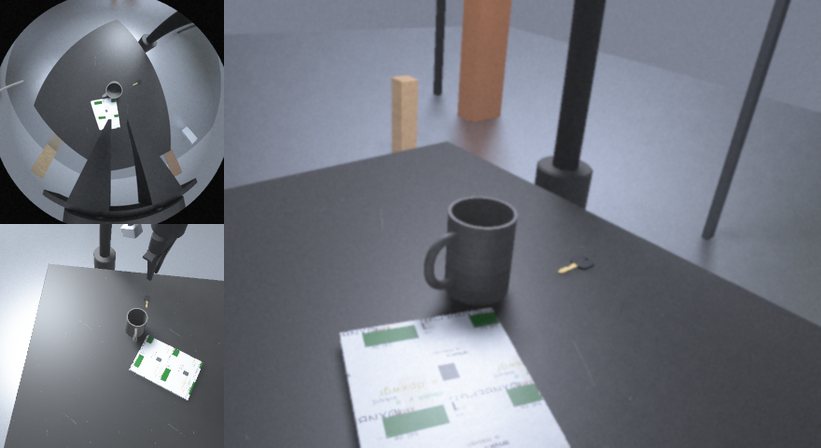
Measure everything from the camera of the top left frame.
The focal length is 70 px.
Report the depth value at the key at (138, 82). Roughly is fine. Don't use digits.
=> thirty-six centimetres
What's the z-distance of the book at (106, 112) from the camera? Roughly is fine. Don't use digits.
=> forty-four centimetres
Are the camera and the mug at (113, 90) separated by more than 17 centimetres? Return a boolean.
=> true
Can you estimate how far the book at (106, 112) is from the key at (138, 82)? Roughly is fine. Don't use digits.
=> twenty-five centimetres
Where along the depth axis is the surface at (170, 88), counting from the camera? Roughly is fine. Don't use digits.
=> ninety-four centimetres
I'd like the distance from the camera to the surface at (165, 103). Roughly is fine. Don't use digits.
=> forty centimetres
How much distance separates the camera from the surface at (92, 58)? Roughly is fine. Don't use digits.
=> thirty-one centimetres
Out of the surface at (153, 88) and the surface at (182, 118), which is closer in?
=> the surface at (153, 88)
